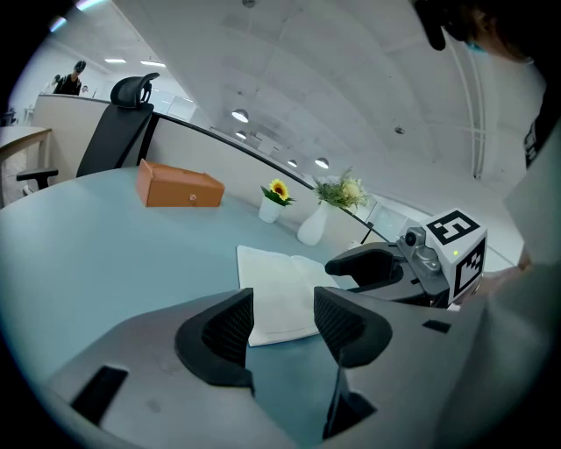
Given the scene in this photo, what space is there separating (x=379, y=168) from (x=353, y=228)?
3.953 m

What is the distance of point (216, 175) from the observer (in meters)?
0.610

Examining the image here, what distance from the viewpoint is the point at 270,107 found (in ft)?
11.993

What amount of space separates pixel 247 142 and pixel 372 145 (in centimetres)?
494.7

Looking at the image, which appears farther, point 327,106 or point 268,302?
point 327,106

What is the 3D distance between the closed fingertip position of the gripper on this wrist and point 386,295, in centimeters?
9.8

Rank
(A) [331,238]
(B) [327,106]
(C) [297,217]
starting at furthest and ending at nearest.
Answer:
(B) [327,106] → (A) [331,238] → (C) [297,217]

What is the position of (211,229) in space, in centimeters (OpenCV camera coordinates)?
(-17.6, 1.4, 30.2)

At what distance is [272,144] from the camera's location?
17.686 feet

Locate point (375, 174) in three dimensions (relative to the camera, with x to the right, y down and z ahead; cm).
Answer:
(307.2, -162.7, 374.5)

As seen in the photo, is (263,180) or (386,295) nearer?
(386,295)

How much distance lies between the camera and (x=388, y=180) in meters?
3.111

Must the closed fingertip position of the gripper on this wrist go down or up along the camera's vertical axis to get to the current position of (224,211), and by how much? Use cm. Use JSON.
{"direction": "up", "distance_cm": 9.5}

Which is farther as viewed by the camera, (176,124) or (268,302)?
(176,124)

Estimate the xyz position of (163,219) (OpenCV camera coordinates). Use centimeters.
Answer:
(-25.7, -0.9, 22.6)

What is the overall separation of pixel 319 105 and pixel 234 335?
458.6 cm

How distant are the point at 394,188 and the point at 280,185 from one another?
12.920 ft

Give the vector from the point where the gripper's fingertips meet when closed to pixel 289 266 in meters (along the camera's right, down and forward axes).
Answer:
(0.008, 0.052, 0.209)

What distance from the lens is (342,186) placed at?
0.485 meters

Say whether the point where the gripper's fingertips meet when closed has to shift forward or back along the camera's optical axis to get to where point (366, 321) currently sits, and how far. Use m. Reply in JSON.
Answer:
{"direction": "back", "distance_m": 0.068}

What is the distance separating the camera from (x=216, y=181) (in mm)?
426

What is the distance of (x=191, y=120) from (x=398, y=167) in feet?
22.189

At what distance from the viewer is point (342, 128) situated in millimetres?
3412

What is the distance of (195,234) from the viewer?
0.825ft

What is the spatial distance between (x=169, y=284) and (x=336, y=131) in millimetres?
5077

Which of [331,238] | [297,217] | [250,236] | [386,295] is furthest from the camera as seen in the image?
[331,238]

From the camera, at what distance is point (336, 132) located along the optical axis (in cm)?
374.2
